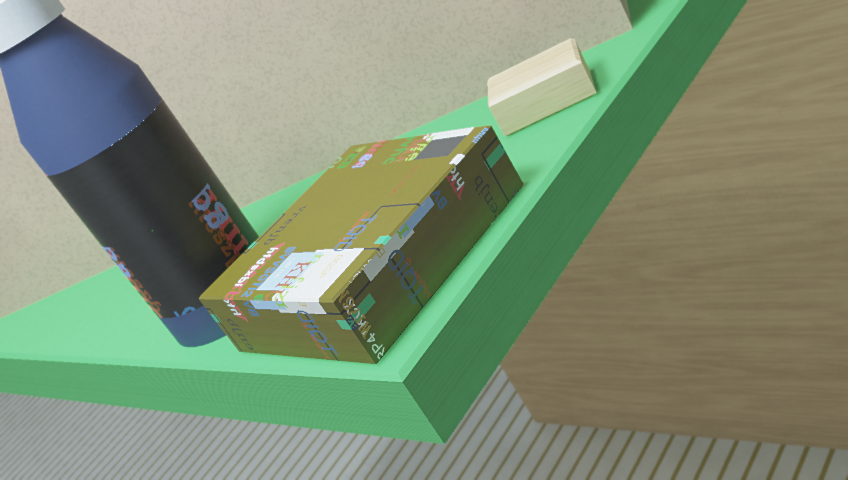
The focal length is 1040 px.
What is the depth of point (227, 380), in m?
0.37
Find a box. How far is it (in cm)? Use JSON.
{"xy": [364, 247], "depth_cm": 31.7}
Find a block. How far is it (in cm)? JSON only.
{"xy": [540, 87], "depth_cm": 38.8}
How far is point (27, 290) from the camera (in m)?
0.53
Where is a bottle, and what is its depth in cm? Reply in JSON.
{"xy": [121, 163], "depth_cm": 35.0}
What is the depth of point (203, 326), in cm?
37.9
